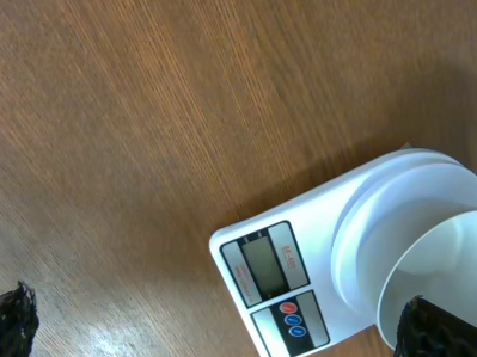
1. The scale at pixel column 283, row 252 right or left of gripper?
right
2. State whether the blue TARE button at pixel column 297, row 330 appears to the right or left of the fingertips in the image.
right
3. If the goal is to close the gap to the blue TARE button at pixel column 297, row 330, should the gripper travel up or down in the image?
down
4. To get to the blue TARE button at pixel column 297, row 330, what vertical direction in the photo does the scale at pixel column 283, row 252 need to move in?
down
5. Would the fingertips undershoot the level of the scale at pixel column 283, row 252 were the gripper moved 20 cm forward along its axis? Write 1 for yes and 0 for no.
0
